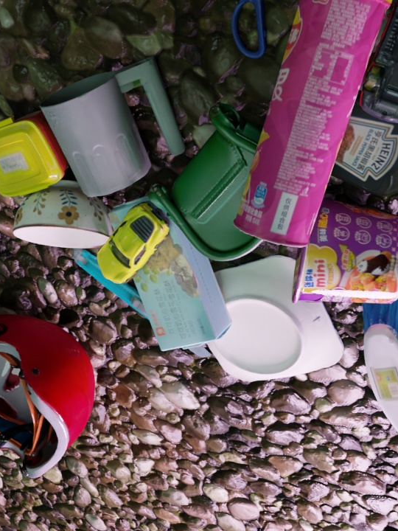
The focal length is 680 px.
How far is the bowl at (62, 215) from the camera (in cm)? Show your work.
Edges: (13, 223), (111, 223)
Real size ≈ 11.1 cm
Size in pixels = 111 − 13 = 98 px
Distance from the camera = focal length × real size ÷ size in pixels = 680 × 11.1 ÷ 98 = 77.0 cm
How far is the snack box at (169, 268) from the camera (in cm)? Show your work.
Edges: (142, 200), (193, 348)
Real size ≈ 17.4 cm
Size in pixels = √((193 − 142)² + (348 − 200)²) = 157 px
Distance from the camera = focal length × real size ÷ size in pixels = 680 × 17.4 ÷ 157 = 75.4 cm
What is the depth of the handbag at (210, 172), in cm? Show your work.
Edges: (259, 130), (182, 231)
Real size ≈ 12.5 cm
Size in pixels = √((259 − 182)² + (231 − 130)²) = 127 px
Distance from the camera = focal length × real size ÷ size in pixels = 680 × 12.5 ÷ 127 = 66.9 cm
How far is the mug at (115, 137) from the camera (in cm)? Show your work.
Edges: (61, 150), (171, 105)
Real size ≈ 12.1 cm
Size in pixels = √((171 − 61)² + (150 − 105)²) = 119 px
Distance from the camera = focal length × real size ÷ size in pixels = 680 × 12.1 ÷ 119 = 69.1 cm
